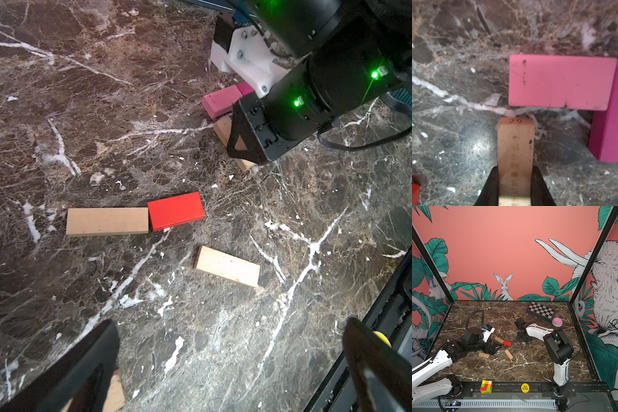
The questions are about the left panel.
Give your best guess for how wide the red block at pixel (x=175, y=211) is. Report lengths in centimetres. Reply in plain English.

The real width of the red block at pixel (x=175, y=211) is roughly 3.2 centimetres.

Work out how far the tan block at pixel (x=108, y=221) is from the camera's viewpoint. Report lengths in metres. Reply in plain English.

The distance from the camera to the tan block at pixel (x=108, y=221) is 0.236 metres.

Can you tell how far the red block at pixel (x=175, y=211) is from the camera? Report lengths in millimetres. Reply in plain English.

The estimated depth of the red block at pixel (x=175, y=211) from the camera is 263 millimetres.

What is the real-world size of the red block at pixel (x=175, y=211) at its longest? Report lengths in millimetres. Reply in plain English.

The estimated length of the red block at pixel (x=175, y=211) is 61 millimetres.

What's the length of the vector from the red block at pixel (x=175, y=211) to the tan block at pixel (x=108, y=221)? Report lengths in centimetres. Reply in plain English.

Straight-line distance, the red block at pixel (x=175, y=211) to the tan block at pixel (x=108, y=221): 6.9 centimetres.

